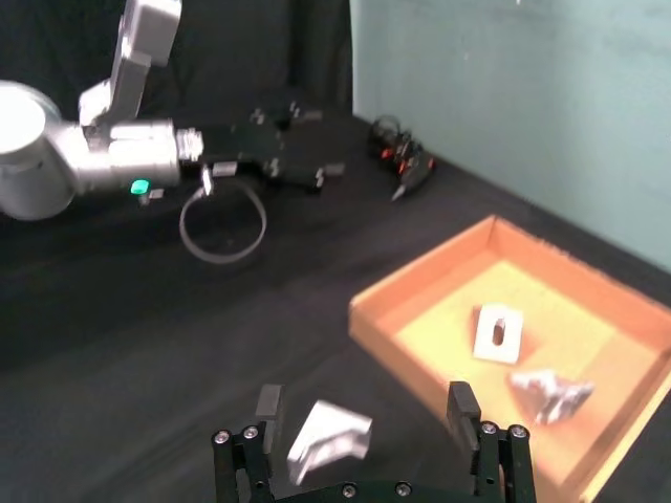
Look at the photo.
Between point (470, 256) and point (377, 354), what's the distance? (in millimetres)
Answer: 170
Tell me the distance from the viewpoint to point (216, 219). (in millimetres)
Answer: 484
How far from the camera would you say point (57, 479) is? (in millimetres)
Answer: 266
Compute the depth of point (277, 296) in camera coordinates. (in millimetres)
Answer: 397
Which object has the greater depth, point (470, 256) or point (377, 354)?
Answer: point (470, 256)
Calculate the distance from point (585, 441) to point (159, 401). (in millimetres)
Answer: 312
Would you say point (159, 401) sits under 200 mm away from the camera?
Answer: No.
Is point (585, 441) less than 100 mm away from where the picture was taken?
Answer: No.
